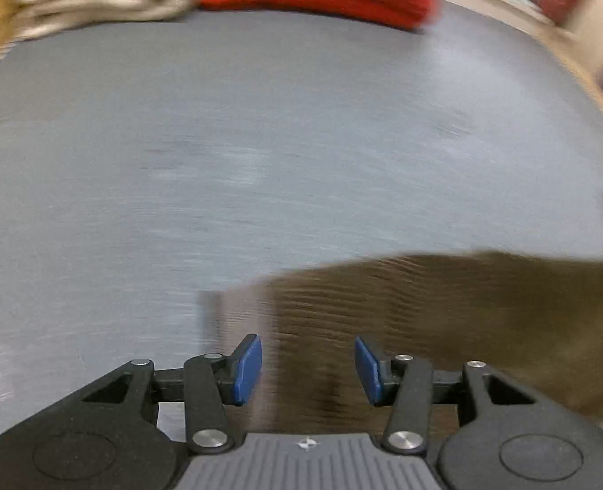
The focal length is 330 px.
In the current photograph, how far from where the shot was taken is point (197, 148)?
386 millimetres

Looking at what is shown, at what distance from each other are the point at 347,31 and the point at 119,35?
52.9 cm

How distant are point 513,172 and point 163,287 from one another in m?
0.524

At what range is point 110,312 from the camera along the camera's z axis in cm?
26.4

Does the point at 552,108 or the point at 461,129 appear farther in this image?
the point at 552,108

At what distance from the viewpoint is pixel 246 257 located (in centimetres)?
31.2

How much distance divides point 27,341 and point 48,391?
0.187ft

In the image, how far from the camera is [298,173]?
380mm

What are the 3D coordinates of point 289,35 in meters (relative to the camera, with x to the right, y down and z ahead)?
(-0.029, -0.446, 0.604)

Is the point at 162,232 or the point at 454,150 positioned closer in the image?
the point at 162,232

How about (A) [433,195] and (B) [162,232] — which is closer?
(B) [162,232]

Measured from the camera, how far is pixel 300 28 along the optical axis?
0.633 m

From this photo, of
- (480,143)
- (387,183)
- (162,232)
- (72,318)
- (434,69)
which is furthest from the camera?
(434,69)

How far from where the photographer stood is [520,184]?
44.1cm

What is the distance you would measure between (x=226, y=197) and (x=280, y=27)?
0.511m

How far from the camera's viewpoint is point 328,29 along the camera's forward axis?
0.649 metres

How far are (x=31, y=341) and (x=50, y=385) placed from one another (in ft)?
0.168

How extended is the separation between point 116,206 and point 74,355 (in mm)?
167

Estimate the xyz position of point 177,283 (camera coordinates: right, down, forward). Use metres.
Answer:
(-0.114, 0.034, 0.290)

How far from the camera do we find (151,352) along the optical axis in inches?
9.91

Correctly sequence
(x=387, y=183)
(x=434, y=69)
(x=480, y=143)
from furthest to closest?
(x=434, y=69)
(x=480, y=143)
(x=387, y=183)

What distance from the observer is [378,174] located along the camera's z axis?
0.397m

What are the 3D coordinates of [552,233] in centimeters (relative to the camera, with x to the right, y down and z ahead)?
(37.4, -2.3, 39.5)
